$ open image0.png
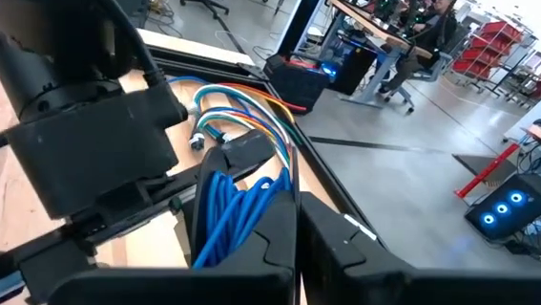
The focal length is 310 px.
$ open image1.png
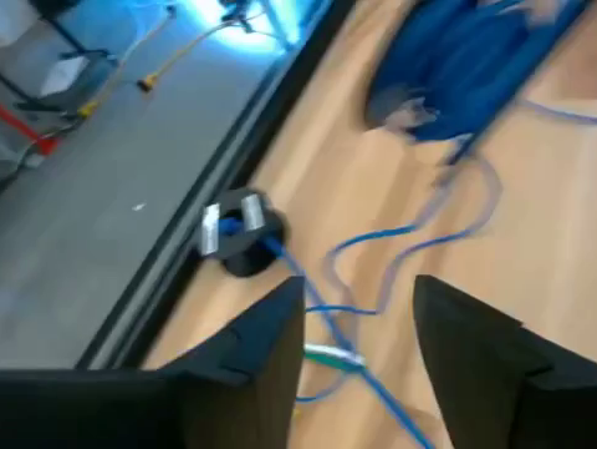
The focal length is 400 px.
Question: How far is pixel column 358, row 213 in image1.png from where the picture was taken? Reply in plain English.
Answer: The camera is 0.32 meters from pixel column 358, row 213 in image1.png.

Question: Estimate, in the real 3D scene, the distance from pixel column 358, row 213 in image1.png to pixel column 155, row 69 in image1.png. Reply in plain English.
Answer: About 2.67 meters, straight-line.

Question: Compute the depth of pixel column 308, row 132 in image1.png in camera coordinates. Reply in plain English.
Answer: Around 0.40 meters.

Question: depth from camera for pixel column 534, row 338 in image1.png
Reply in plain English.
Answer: The camera is 0.07 meters from pixel column 534, row 338 in image1.png.

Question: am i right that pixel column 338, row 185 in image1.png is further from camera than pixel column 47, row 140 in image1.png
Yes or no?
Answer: No.

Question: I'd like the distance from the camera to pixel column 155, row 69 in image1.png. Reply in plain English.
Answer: 2.61 meters, roughly.

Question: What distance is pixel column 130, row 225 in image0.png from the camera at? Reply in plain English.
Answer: The camera is 0.16 meters from pixel column 130, row 225 in image0.png.

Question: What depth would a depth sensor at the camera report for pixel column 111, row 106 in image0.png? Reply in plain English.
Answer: It's 0.13 meters away.

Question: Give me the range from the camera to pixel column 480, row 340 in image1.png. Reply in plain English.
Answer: Maybe 0.07 meters.

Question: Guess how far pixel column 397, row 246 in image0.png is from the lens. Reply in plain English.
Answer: I'd say 1.76 meters.

